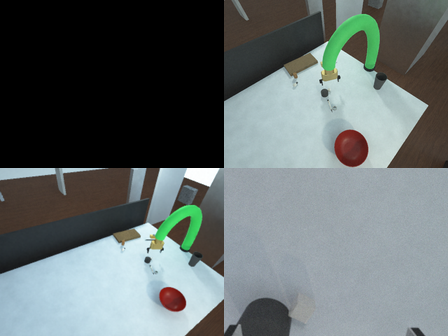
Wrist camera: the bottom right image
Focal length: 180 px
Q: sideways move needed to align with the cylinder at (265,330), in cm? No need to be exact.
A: It comes to 5 centimetres to the left.
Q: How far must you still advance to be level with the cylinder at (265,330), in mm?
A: That'd be 33 millimetres.
